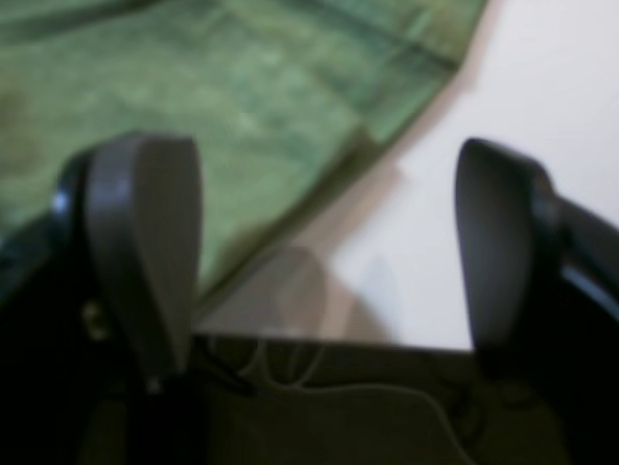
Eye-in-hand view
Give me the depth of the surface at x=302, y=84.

about 142 mm

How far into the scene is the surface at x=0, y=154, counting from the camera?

about 144 mm

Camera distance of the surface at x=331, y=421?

about 860 mm

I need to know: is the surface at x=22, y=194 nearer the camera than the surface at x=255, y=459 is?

yes

